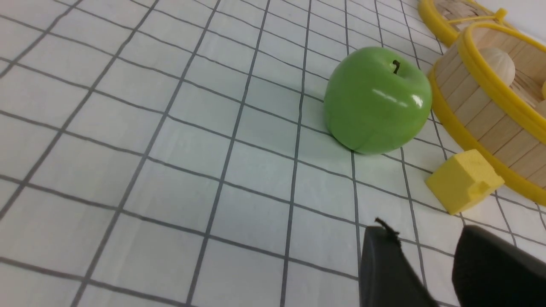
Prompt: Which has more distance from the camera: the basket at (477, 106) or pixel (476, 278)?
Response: basket at (477, 106)

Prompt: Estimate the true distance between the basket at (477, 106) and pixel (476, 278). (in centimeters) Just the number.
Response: 30.6

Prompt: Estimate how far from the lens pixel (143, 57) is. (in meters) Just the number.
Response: 0.294

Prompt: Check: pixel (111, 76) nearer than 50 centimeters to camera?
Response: Yes

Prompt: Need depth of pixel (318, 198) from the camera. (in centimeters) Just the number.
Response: 26.9

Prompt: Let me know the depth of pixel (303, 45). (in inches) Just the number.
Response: 15.5

